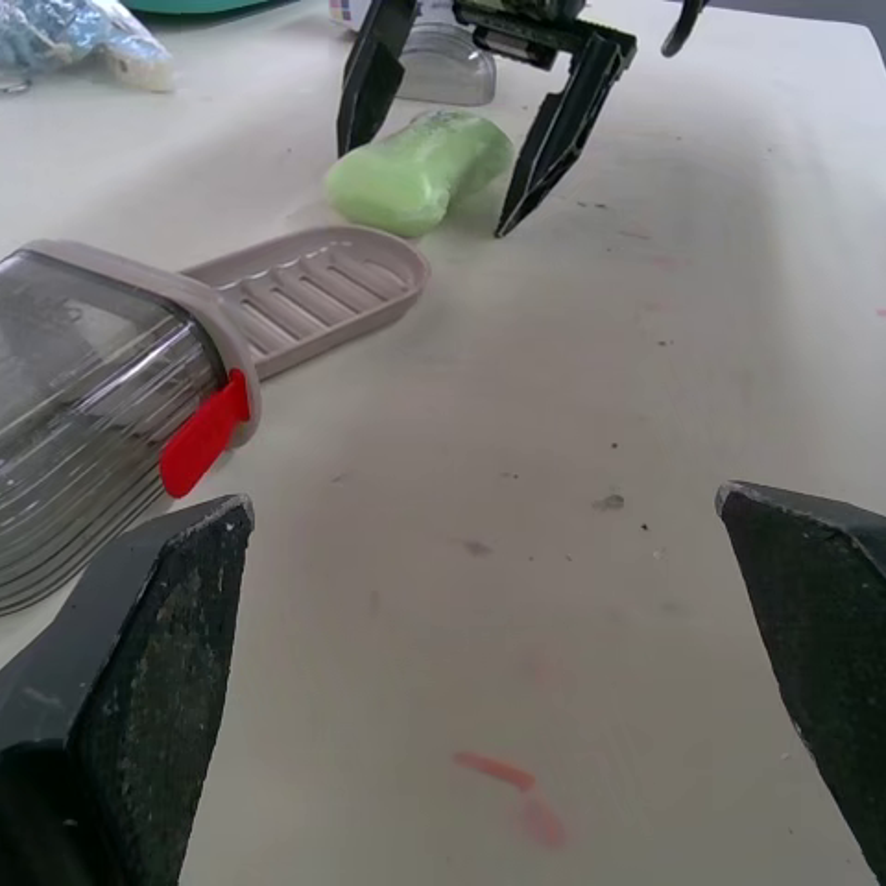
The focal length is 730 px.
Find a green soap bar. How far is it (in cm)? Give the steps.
Location: (399, 183)
Endpoints: (391, 137), (447, 205)
Apparent size = √((447 - 391)² + (205 - 137)²) = 88 px
Actual size ≈ 3.4 cm
Depth = focal length · actual size / apparent size = 730 · 3.4 / 88 = 28.2 cm
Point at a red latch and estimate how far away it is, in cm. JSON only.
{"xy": [198, 443], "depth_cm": 15.8}
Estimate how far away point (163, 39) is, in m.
0.466
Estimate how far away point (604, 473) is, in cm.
18.2
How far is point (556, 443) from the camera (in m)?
0.189
